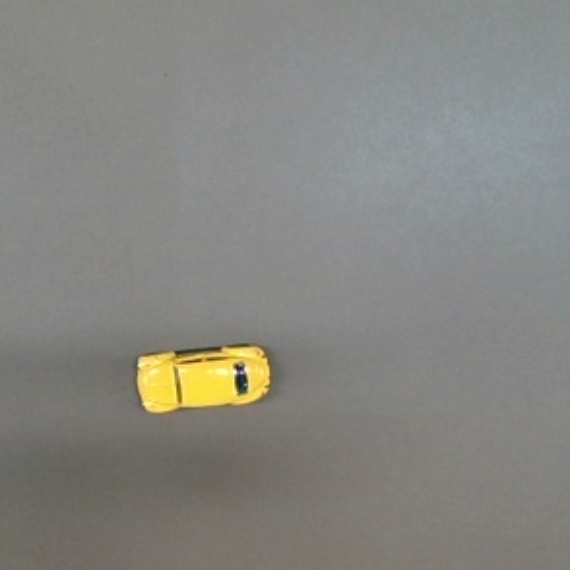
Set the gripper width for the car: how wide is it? approx. 44 millimetres
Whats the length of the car approx. 103 millimetres
